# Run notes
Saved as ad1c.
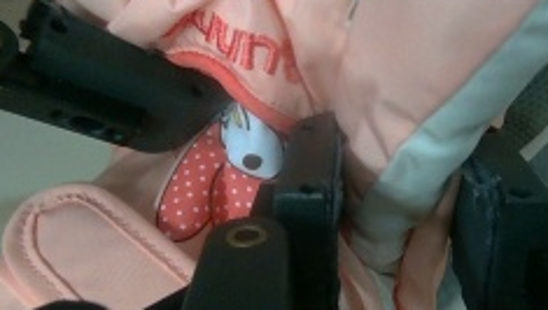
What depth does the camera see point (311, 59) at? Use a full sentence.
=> From where the picture was taken, point (311, 59) is about 3.5 inches away.
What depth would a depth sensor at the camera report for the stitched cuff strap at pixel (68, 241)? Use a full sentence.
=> Measured from the camera, the stitched cuff strap at pixel (68, 241) is 3.6 inches away.
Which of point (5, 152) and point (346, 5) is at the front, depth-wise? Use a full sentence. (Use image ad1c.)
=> Depth-wise, of point (5, 152) and point (346, 5), the nearer is point (346, 5).
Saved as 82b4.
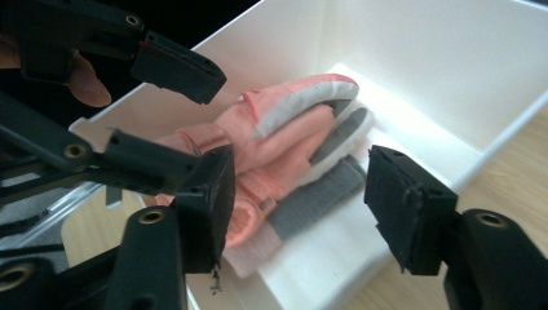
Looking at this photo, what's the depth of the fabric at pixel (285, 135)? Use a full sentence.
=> The camera is separated from the fabric at pixel (285, 135) by 8.9 inches.
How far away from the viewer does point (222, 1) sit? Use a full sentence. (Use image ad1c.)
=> From the look of it, point (222, 1) is 3.5 inches from the camera.
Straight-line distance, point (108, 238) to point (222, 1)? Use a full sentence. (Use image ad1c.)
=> The estimated distance from point (222, 1) to point (108, 238) is 1.8 inches.
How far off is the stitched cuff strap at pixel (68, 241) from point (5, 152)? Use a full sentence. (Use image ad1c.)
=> distance from point (5, 152) to the stitched cuff strap at pixel (68, 241) is roughly 4.8 inches
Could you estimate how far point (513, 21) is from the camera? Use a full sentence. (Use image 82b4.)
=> The z-distance from the camera to point (513, 21) is 7.2 inches.
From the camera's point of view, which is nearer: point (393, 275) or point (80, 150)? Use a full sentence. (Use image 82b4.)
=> Looking at point (393, 275) and point (80, 150), what sits nearer the lens is point (80, 150).
